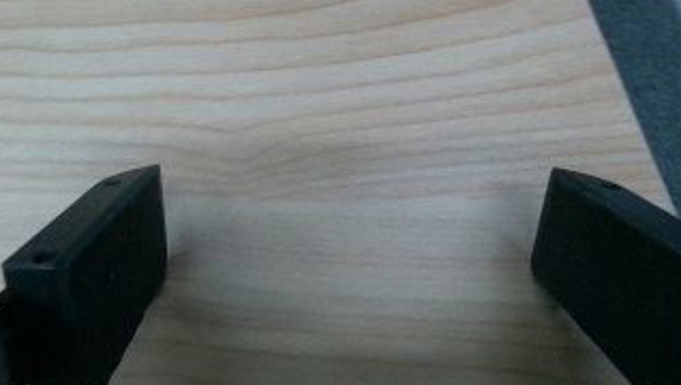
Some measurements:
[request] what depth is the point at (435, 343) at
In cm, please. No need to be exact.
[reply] ~10 cm.
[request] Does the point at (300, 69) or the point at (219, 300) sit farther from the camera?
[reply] The point at (300, 69).
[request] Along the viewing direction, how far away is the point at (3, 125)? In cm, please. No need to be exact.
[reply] ~11 cm.
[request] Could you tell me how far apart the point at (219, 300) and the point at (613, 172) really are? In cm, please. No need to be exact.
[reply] ~10 cm.
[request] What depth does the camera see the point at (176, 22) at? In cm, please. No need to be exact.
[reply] ~13 cm.
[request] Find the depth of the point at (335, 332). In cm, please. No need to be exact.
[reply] ~10 cm.
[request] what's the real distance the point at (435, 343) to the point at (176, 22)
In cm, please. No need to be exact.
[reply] ~11 cm.
